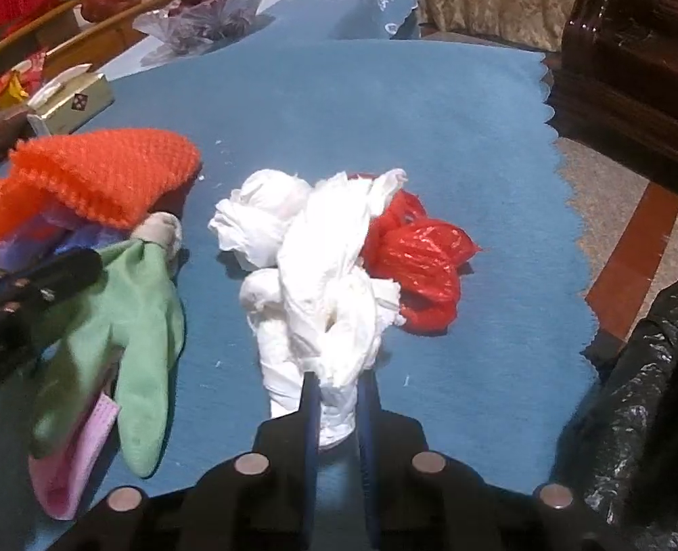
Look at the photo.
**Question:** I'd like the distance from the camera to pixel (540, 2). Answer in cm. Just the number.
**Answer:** 155.3

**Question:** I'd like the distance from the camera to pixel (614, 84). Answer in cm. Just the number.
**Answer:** 90.3

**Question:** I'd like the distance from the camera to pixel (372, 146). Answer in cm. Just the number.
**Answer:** 30.5

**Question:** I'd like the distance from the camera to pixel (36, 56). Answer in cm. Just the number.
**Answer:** 54.6

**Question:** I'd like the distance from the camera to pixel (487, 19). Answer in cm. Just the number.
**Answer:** 182.6

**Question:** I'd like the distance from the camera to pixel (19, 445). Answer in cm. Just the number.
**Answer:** 17.6

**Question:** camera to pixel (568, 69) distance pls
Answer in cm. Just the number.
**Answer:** 99.5

